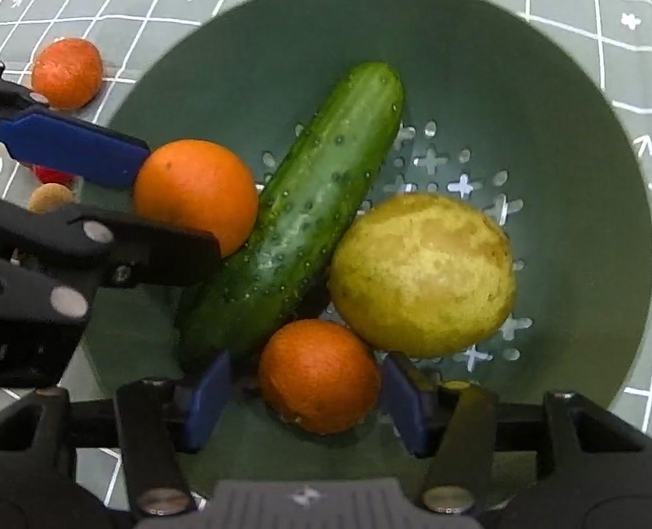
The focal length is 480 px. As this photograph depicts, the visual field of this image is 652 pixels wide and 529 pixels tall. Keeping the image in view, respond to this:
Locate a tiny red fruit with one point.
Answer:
(52, 174)

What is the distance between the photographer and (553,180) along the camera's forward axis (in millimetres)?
183

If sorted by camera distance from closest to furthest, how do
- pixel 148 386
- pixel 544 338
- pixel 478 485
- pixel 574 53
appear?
pixel 478 485
pixel 148 386
pixel 544 338
pixel 574 53

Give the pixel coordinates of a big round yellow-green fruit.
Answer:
(422, 273)

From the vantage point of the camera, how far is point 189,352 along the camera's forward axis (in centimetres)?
17.7

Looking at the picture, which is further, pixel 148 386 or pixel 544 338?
pixel 544 338

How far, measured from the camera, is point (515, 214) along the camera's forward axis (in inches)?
8.33

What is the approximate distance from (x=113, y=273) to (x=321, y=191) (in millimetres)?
91

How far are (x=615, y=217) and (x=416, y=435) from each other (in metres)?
0.11

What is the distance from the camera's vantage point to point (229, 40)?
178mm

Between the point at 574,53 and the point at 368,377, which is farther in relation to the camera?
the point at 574,53

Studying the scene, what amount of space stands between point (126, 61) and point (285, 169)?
0.17 meters

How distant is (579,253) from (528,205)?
40 mm

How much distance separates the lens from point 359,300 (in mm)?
169

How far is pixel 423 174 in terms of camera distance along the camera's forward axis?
23.0 cm

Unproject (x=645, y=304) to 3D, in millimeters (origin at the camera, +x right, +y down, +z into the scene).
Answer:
(100, 14, 128)

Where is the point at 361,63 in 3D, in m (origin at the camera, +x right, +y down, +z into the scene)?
(0.016, -0.088, 0.199)

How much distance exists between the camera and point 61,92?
24.1cm

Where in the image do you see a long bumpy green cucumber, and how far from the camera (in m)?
[302,213], 0.177 m

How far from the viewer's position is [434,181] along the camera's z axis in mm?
229
